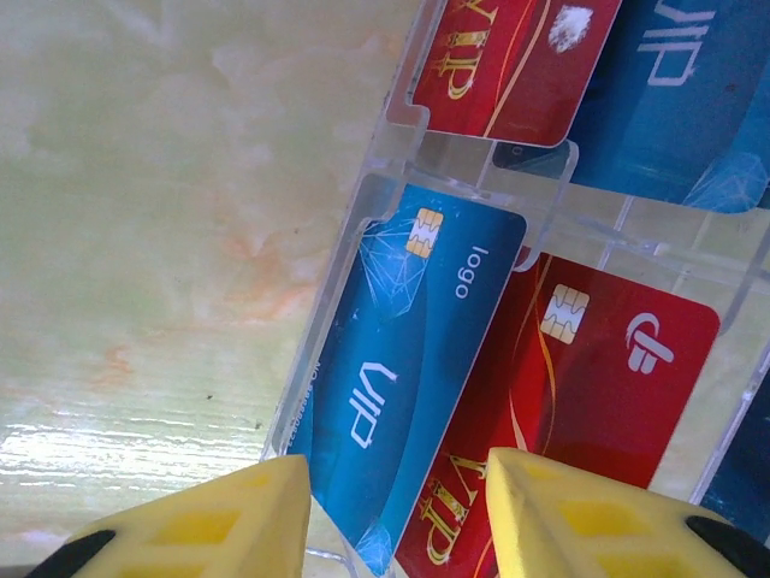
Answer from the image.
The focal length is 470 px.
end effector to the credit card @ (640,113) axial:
3.0 cm
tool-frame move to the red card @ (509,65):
2.6 cm right / 7.4 cm up / 4.8 cm forward
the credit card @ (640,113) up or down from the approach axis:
up
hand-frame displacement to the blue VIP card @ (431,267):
0.8 cm right / 3.1 cm up / 3.1 cm forward
